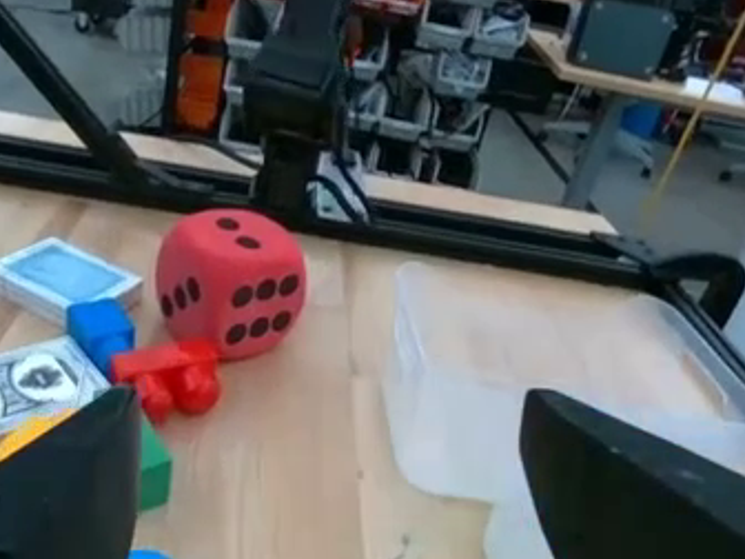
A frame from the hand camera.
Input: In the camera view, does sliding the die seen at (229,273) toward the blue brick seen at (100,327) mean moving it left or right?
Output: Left
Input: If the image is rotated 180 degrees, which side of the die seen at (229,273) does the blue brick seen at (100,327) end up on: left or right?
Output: Right
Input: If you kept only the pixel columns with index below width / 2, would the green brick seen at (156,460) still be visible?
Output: Yes
